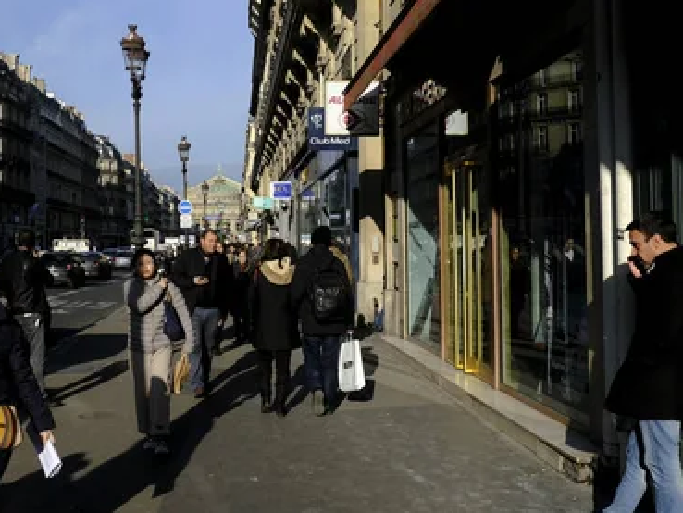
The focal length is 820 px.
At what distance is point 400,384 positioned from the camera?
32.6ft

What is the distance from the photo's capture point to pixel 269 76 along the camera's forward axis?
37.2 meters

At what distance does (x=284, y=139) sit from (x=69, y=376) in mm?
27462

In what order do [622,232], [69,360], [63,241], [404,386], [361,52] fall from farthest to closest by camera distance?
[63,241], [361,52], [69,360], [404,386], [622,232]

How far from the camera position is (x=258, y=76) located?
54820 mm

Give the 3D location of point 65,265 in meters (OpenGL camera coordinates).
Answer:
(-11.22, -0.37, -33.90)

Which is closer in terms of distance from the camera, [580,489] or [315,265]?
[580,489]

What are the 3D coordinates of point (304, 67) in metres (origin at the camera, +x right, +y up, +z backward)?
(-1.22, 6.25, -27.24)

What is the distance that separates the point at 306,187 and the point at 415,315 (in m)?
13.9

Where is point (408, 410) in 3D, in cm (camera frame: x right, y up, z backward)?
(68, -156, -836)

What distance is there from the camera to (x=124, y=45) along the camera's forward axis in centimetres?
1774

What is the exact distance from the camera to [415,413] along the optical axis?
8.14 metres

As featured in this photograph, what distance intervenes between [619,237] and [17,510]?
4304mm

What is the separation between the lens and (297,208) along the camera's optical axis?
28.7m

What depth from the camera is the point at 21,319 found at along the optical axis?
336 inches

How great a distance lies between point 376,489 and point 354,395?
361 cm

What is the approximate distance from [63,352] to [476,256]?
25.5 ft

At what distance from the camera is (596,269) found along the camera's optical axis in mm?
5958

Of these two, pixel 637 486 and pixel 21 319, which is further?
pixel 21 319

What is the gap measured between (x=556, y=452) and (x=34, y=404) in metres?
3.72

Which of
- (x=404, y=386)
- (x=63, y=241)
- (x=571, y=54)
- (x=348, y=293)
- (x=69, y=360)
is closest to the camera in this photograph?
(x=571, y=54)

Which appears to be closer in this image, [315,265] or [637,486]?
[637,486]

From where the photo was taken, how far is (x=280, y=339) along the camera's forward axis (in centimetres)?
806
